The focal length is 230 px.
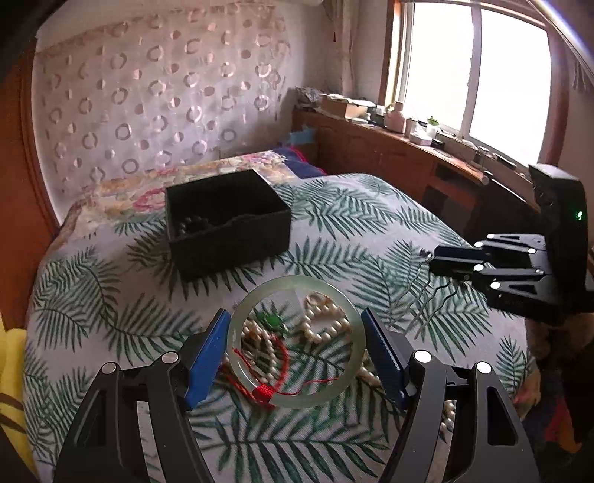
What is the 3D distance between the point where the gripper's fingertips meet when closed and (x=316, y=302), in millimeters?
87

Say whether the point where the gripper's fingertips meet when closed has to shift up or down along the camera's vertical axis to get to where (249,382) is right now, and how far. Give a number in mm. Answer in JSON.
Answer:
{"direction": "down", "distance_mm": 29}

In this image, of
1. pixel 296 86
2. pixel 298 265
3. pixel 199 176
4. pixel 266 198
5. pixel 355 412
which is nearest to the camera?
pixel 355 412

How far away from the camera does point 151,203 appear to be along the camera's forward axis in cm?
87.3

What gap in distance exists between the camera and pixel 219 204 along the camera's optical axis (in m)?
0.305

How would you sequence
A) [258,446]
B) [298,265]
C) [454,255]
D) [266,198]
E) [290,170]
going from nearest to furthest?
[258,446], [454,255], [298,265], [266,198], [290,170]

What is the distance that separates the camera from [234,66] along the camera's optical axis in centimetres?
140.6

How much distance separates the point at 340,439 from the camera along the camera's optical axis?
0.122 m

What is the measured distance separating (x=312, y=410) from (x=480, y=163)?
163.2 centimetres

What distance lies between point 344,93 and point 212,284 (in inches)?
85.31

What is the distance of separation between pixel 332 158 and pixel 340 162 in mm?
103

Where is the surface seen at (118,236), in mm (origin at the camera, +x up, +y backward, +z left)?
(24, -265, 267)

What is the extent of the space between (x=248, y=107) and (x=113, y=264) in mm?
2003

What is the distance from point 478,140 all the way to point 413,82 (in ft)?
2.518

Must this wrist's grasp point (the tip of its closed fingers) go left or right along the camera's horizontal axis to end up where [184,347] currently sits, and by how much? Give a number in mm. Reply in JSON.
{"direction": "left", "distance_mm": 45}

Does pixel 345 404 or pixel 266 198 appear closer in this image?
pixel 345 404

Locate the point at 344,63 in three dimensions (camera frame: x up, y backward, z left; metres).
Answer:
(1.723, -1.516, -0.432)

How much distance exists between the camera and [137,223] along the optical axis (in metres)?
0.290

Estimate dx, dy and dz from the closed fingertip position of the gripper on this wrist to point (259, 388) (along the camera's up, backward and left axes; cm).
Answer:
(-3.1, 3.5, 1.8)

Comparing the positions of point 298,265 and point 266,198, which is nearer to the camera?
point 298,265

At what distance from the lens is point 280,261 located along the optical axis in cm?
25.5

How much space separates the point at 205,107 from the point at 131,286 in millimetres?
1940

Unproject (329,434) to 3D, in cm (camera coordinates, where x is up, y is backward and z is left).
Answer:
(-13.1, -12.6, -2.4)

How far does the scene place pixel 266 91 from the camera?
169.6 cm

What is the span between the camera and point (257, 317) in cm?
19.7

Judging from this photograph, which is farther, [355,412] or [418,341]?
[418,341]

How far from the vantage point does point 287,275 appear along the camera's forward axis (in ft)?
0.791
